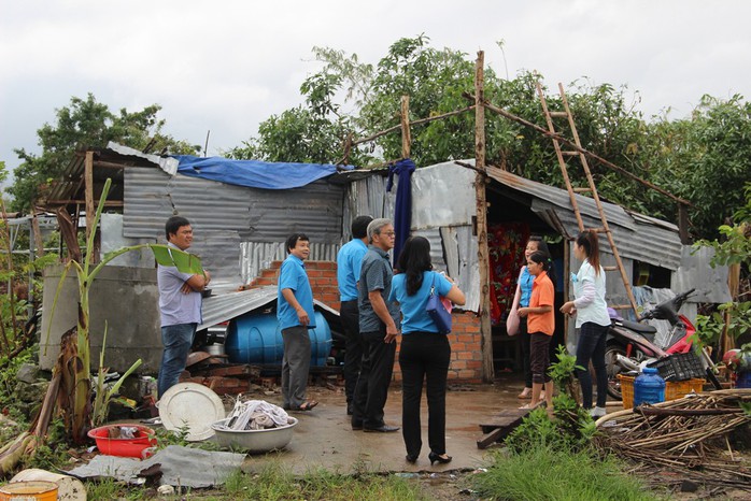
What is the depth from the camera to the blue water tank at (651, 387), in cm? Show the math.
Opposite edges: (649, 367), (649, 405)
Actual size parallel to the image plane ≈ 34.8 cm
Apparent size = 405 - 367 = 38 px
Focal length ≈ 780 px
Depth = focal length · actual size / apparent size = 780 · 34.8 / 38 = 714.3 cm
